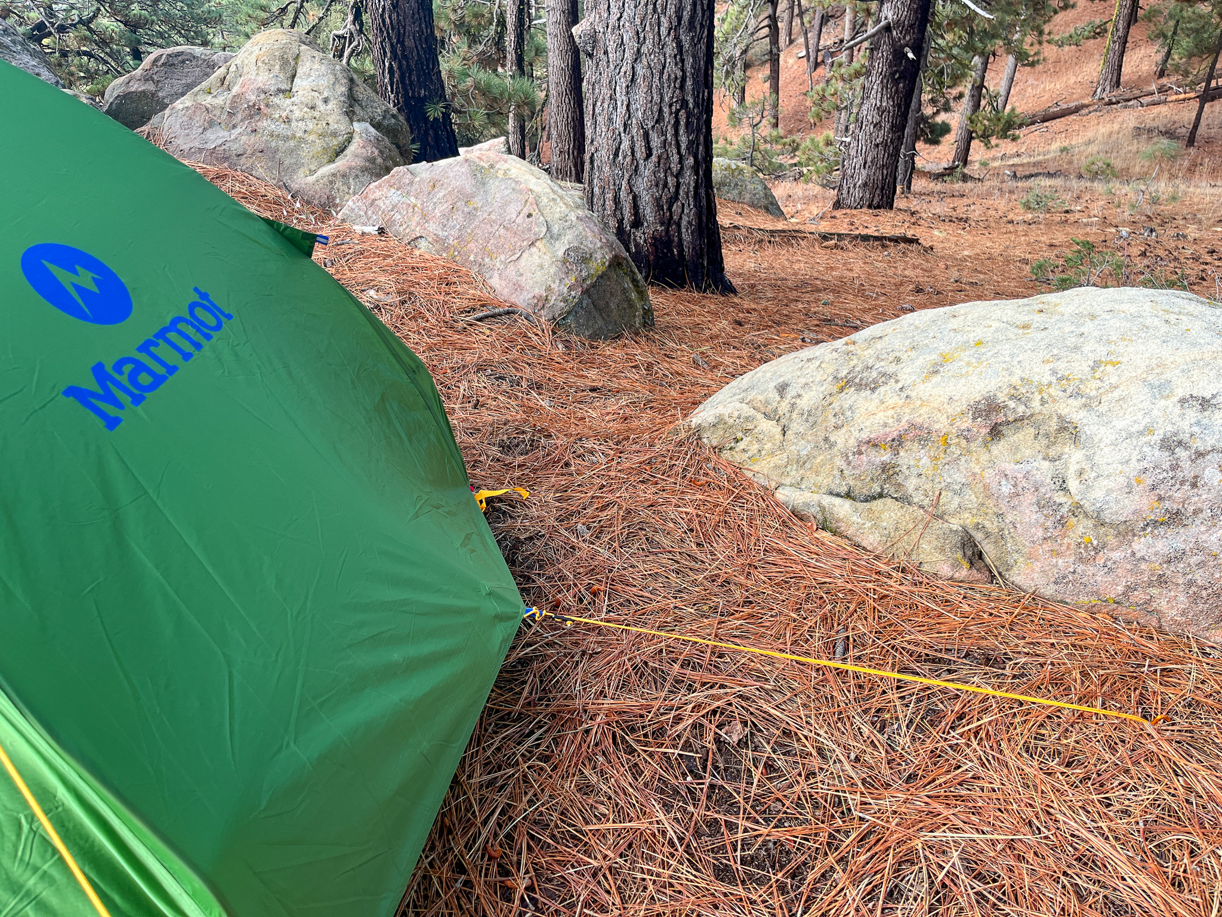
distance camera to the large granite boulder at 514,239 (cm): 373
